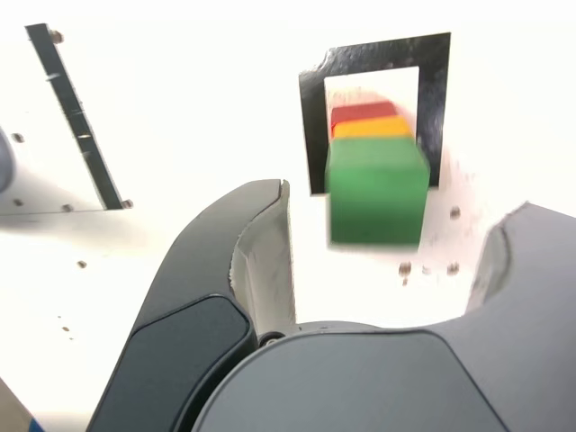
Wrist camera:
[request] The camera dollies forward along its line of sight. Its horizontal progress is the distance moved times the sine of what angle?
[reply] 31 deg
